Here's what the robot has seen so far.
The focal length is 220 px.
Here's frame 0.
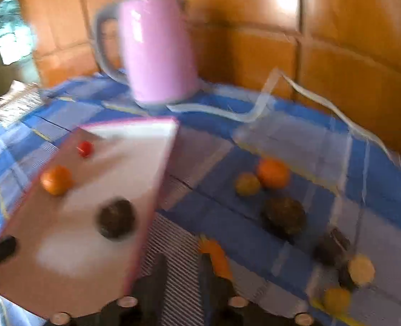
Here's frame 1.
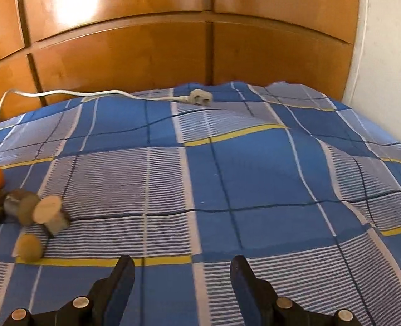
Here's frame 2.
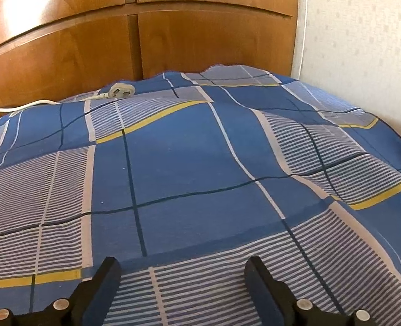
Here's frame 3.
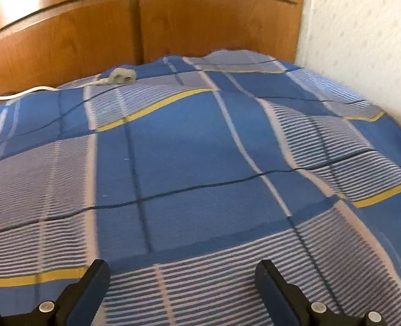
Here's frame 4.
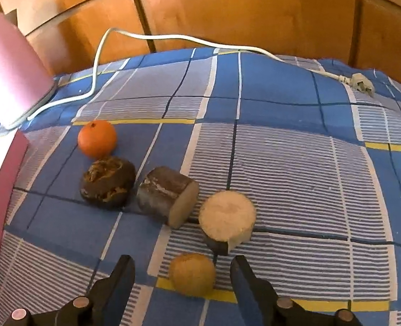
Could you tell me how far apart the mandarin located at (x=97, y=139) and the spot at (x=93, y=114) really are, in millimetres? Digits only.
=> 102
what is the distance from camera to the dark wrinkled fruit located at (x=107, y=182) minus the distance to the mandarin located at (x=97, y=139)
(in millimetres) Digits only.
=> -34
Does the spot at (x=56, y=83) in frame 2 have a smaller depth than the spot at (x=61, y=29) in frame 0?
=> yep
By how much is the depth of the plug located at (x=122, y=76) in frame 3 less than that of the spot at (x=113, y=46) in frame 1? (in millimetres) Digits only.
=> 98
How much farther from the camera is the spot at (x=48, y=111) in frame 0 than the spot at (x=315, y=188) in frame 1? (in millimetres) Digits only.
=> 350
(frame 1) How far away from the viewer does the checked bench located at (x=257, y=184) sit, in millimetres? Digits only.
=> 227
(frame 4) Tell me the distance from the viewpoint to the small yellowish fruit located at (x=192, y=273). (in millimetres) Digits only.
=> 104
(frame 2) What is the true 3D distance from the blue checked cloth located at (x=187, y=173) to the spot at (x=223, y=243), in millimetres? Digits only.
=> 74
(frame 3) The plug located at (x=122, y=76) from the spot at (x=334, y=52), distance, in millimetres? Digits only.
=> 451
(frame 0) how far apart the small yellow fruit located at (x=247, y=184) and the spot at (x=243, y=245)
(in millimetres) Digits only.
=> 69
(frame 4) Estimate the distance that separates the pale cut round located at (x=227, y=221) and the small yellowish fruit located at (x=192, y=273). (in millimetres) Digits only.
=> 36
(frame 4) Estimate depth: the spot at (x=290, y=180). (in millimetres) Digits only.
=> 165
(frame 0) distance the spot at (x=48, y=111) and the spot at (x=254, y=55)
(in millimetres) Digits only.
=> 623
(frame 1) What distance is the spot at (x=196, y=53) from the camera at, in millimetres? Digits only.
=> 430
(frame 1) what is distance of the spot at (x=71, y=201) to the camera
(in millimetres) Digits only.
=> 199
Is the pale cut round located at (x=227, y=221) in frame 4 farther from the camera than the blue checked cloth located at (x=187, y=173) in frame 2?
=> nope
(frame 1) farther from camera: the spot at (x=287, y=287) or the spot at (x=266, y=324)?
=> spot at (x=287, y=287)
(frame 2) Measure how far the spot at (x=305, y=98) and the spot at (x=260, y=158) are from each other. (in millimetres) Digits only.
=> 242
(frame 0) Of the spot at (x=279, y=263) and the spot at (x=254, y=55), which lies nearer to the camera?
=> spot at (x=279, y=263)
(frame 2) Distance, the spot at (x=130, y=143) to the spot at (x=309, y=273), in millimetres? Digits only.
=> 197
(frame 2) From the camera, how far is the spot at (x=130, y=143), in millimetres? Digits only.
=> 220
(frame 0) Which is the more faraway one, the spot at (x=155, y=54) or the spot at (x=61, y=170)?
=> spot at (x=155, y=54)
